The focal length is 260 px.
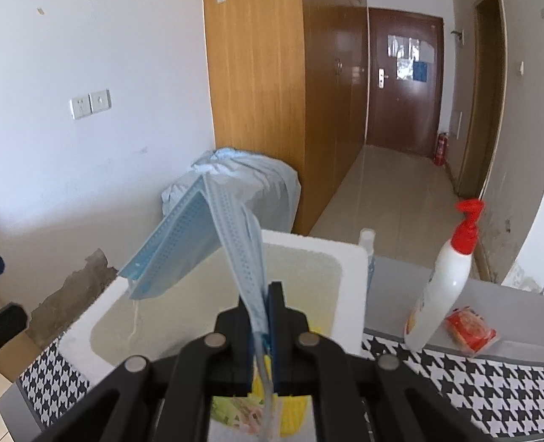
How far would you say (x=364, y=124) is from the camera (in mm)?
3149

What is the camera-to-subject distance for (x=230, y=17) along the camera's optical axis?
1055mm

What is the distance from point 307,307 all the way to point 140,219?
1.174 m

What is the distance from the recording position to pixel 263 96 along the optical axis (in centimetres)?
124.7

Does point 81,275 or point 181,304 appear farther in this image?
point 81,275

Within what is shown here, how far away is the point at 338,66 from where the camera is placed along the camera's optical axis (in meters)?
1.558

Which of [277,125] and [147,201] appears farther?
[277,125]

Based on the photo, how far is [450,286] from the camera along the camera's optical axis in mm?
210

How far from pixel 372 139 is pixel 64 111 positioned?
3.571 metres

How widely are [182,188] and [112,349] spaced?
45.11 inches

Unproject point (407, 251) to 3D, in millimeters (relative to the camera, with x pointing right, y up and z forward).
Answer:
(898, -201, 1545)

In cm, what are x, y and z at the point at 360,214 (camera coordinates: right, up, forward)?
(68.4, 4.8, 192.8)

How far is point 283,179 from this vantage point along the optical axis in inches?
50.88

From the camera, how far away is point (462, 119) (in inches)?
82.71

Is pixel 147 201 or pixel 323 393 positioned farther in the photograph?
pixel 147 201

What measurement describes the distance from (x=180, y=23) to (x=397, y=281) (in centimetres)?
143.6

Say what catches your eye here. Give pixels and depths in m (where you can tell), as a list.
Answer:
- red packet (472, 328): 0.253 m
- open white foam box (353, 273): 0.176 m
- blue pleated face mask (192, 247): 0.150 m
- small spray bottle (368, 252)

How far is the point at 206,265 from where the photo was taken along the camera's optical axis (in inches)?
9.34
